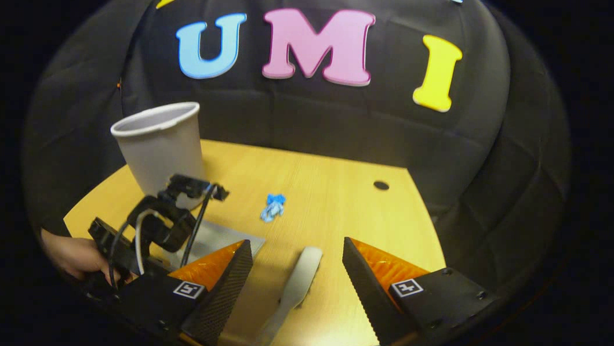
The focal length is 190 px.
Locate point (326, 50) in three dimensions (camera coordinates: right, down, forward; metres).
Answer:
(0.066, -0.415, 0.441)

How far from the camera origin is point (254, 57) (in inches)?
19.41

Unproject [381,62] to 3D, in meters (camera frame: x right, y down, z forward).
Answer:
(0.236, -0.376, 0.442)

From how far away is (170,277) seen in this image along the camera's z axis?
0.068 meters

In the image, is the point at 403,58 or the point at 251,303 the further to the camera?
the point at 403,58

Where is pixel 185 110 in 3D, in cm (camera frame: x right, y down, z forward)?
(-30.4, -17.7, 37.0)

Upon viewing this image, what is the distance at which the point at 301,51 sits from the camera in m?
0.461

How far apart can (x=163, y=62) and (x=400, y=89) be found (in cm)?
94.0

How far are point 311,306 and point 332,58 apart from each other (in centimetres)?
69.2

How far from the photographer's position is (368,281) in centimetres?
8.8

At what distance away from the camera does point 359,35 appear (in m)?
0.395

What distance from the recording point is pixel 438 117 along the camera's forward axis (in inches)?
19.82

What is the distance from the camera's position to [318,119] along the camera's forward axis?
0.609m

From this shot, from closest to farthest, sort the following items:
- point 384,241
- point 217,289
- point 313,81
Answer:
1. point 217,289
2. point 384,241
3. point 313,81

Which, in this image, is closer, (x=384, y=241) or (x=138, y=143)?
(x=138, y=143)

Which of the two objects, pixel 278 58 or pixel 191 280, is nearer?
pixel 191 280

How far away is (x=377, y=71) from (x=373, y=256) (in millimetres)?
573

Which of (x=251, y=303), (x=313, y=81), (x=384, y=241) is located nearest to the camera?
(x=251, y=303)

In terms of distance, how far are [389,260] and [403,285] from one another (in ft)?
0.115

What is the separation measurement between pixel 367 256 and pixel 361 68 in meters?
0.566

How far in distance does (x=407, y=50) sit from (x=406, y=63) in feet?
0.178

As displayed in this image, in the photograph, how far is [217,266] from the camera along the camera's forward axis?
97 mm

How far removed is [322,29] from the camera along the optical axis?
401 mm
